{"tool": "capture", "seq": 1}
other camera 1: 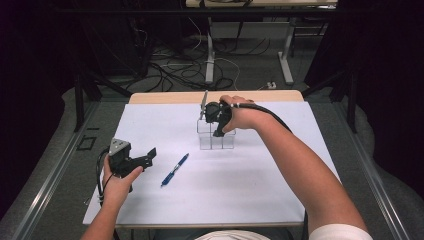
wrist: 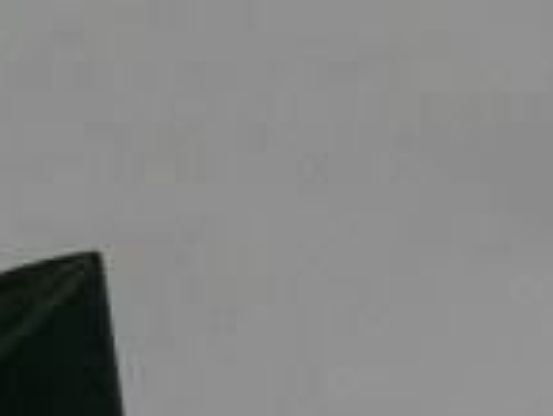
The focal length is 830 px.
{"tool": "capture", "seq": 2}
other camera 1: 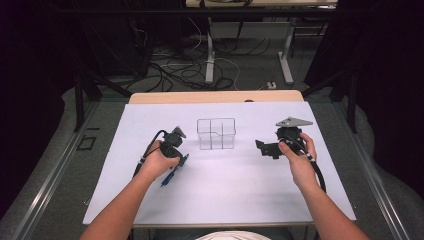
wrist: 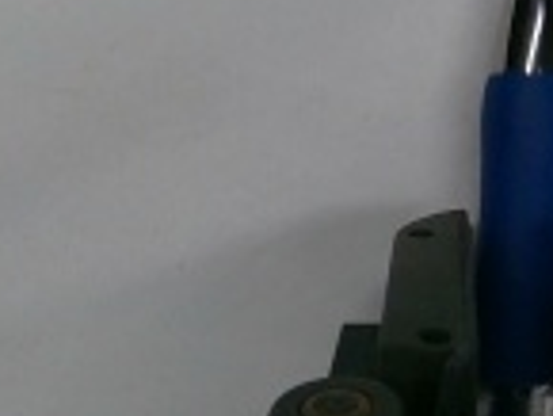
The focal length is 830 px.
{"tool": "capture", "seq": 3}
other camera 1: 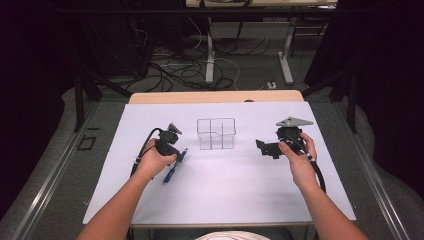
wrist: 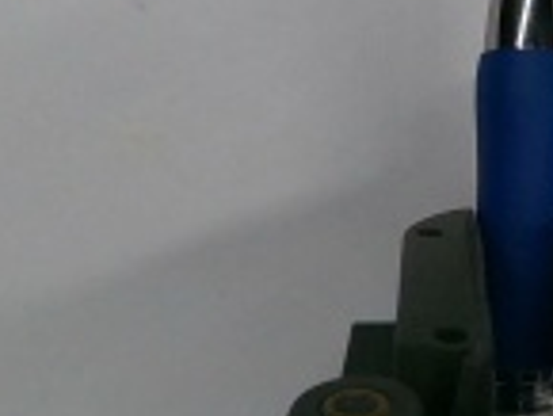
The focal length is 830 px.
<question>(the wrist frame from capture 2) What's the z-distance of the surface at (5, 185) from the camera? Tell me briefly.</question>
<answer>I'd say 11.5 cm.</answer>
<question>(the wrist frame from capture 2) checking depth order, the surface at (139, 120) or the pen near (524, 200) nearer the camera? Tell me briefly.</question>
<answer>the pen near (524, 200)</answer>
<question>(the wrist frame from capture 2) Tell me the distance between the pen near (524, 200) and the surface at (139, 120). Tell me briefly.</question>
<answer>That's roughly 5.1 cm.</answer>
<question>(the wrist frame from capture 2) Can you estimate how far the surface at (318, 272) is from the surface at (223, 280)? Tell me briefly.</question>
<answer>~1.2 cm</answer>
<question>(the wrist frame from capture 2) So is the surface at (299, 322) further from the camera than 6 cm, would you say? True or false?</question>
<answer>true</answer>
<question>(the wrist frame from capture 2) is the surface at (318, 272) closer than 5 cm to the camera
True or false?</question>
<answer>false</answer>
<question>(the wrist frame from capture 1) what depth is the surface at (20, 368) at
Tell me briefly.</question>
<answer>Its depth is about 7.6 cm.</answer>
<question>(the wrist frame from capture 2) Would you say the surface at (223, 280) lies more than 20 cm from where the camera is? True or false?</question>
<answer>false</answer>
